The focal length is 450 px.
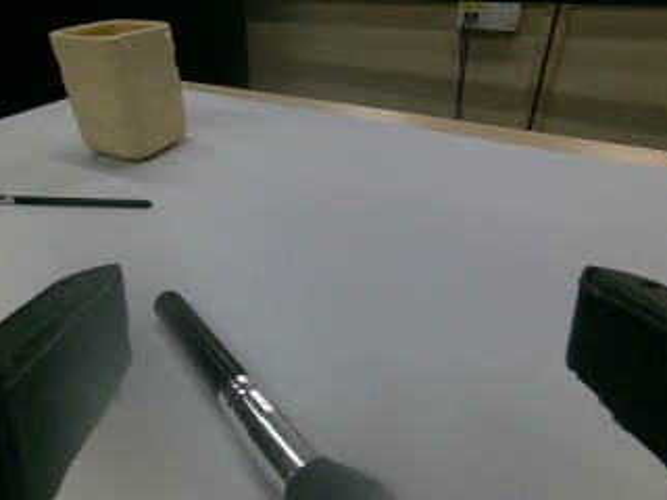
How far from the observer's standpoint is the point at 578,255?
0.925ft

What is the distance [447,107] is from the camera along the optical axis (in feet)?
4.95

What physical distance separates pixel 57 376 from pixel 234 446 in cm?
13.0

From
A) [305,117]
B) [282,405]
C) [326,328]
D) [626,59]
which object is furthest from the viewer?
[626,59]

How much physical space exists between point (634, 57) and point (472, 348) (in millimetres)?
1374

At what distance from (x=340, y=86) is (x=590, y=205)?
1.43m

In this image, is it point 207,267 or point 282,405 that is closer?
point 282,405

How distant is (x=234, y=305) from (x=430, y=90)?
142.2 cm

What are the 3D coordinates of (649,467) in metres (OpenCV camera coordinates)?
(0.115, 0.080, 0.172)

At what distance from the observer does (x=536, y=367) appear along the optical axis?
21.1 cm

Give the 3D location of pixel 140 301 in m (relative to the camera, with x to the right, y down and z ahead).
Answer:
(-0.110, 0.029, 0.251)

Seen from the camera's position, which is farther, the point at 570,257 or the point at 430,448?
the point at 570,257

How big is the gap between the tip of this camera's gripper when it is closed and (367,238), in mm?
190

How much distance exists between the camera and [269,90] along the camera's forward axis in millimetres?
1779

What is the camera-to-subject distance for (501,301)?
0.816 feet

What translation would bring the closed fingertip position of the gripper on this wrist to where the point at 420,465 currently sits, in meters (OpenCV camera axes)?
(0.031, 0.075, 0.060)

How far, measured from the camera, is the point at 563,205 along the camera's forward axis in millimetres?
332

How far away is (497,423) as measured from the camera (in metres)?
0.19

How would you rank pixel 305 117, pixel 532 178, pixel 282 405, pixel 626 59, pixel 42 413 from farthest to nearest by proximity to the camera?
pixel 626 59
pixel 305 117
pixel 532 178
pixel 282 405
pixel 42 413

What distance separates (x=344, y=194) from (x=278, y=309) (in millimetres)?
137

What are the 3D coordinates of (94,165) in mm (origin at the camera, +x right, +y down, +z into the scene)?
(-222, -79, 406)

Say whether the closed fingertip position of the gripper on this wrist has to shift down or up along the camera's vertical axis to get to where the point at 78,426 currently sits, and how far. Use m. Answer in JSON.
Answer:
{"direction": "down", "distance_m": 0.022}

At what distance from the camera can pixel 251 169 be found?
0.39 m

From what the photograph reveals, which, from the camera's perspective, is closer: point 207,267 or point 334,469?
point 334,469

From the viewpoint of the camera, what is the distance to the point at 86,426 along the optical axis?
72 mm

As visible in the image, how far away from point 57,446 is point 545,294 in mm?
244

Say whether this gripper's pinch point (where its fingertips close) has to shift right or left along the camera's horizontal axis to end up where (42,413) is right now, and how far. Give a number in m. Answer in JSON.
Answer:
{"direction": "left", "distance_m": 0.042}
